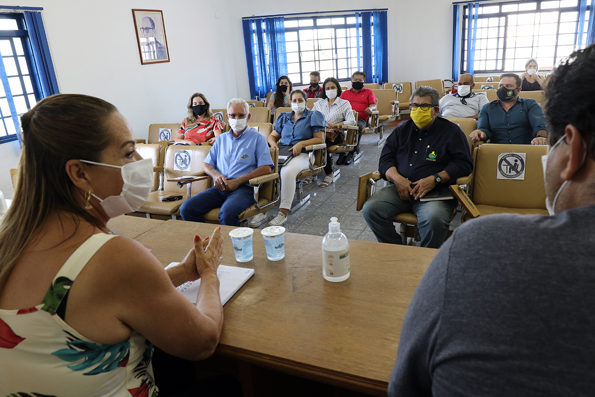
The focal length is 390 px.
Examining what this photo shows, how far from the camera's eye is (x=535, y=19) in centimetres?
817

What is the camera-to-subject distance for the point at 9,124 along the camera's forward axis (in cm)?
447

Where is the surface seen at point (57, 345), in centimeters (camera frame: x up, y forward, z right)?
(-33, 86, -54)

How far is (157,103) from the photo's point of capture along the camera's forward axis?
6.37 meters

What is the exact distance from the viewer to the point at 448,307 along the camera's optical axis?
1.85 ft

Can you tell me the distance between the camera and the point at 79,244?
90cm

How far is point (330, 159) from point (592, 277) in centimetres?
461

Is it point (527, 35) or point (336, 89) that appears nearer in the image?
point (336, 89)

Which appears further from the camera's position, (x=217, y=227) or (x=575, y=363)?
(x=217, y=227)

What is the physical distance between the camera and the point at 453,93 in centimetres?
533

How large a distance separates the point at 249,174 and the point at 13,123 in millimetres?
3231

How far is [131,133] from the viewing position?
1.10m

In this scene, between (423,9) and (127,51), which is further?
(423,9)

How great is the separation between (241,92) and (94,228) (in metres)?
8.21

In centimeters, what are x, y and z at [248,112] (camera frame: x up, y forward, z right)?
(77, 348, -45)

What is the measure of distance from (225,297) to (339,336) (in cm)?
41

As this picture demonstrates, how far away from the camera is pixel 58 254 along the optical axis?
0.88 m

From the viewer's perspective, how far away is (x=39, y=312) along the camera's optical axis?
842mm

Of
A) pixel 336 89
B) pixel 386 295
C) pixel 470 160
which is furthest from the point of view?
pixel 336 89

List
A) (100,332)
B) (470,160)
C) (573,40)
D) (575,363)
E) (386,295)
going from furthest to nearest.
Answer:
(573,40) > (470,160) > (386,295) > (100,332) > (575,363)

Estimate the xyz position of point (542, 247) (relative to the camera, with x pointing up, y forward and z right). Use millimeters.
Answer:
(-66, 522, 332)

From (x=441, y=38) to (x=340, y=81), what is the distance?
2.41 meters

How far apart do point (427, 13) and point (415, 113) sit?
7.16 meters
